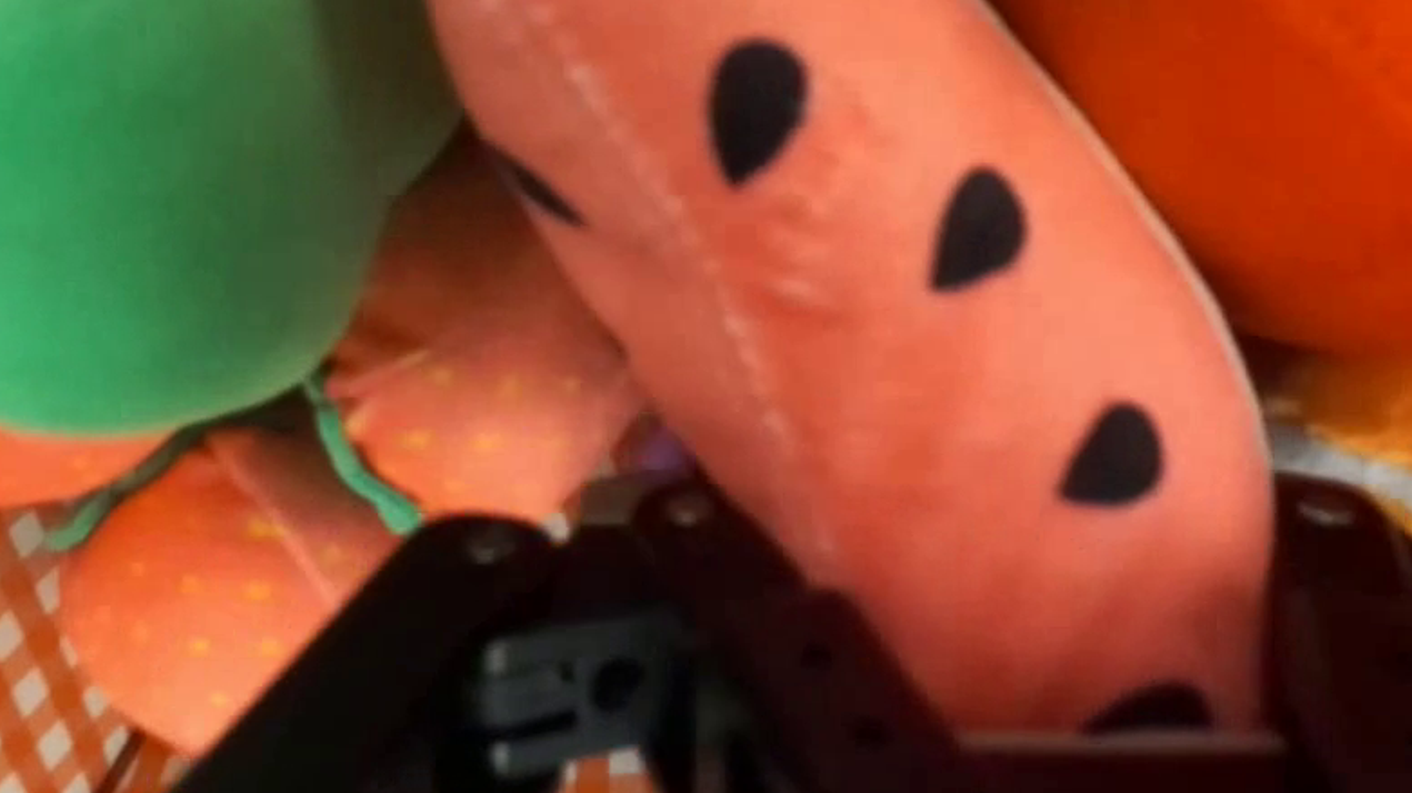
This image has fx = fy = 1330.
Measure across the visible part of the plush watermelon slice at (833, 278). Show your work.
Real size ≈ 4.6 cm
Edges: (658, 411), (1069, 100)
Size in the image = √((1069 - 658)² + (411 - 100)²) = 515 px
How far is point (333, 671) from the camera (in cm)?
10.2
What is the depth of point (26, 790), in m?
0.19
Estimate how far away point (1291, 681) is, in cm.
9.6
